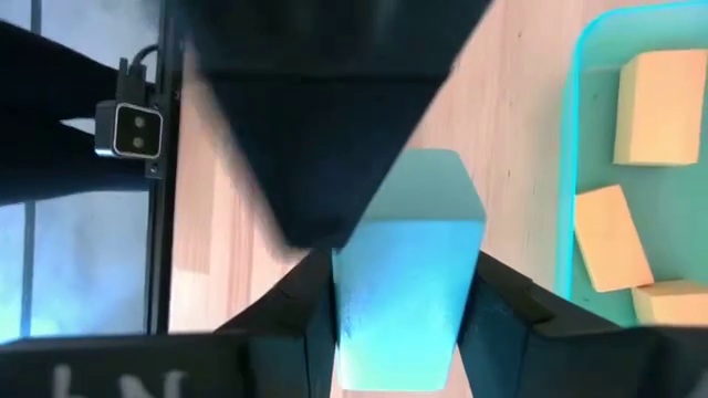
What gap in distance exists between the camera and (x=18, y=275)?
159.8cm

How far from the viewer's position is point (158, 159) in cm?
33.4

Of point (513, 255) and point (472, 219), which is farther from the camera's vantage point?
point (513, 255)

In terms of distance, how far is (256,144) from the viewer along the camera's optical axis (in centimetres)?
5.3

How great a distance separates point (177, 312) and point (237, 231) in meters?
0.108

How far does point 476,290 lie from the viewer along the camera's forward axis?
0.254 feet

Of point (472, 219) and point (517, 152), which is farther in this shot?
point (517, 152)

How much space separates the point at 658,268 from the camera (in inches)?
8.67

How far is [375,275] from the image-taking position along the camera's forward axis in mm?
76

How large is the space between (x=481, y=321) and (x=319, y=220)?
0.040m

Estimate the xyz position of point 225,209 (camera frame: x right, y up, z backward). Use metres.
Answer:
(-0.114, -0.011, -0.326)

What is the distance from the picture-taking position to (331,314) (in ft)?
0.281

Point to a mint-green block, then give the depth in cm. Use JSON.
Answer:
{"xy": [404, 265], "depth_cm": 7.5}

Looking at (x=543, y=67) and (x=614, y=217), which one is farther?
(x=543, y=67)

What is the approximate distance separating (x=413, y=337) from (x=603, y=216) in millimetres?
190

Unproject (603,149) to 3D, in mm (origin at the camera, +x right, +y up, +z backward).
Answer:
(163, 31, -230)

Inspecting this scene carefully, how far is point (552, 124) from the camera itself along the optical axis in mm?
238

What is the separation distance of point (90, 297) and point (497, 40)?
5.890 ft
